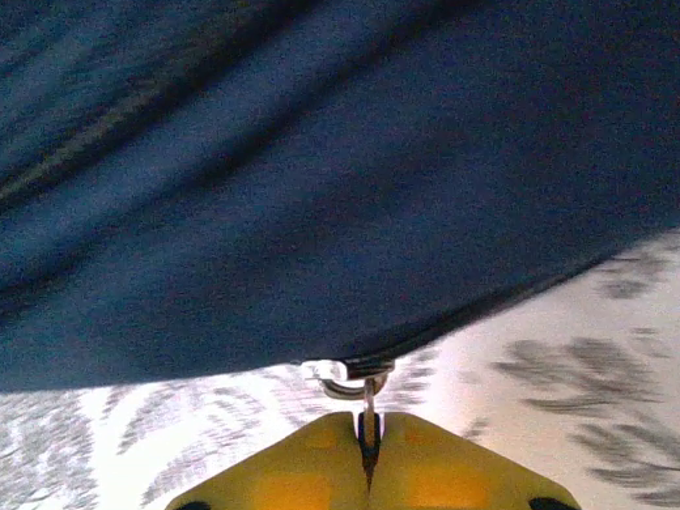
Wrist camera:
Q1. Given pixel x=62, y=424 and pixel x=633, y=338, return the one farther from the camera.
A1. pixel x=62, y=424

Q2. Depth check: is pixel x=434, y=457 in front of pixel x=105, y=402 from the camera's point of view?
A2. yes

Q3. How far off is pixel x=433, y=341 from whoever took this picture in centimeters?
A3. approx. 12.0 centimeters

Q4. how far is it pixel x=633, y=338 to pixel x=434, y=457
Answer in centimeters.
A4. approx. 6.0 centimeters

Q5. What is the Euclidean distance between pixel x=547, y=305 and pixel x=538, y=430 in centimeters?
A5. approx. 2.8 centimeters

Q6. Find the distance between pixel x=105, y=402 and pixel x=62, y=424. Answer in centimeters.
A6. approx. 2.2 centimeters

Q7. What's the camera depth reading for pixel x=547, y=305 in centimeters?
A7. approx. 11.5 centimeters

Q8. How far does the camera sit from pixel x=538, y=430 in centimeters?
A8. approx. 11.2 centimeters

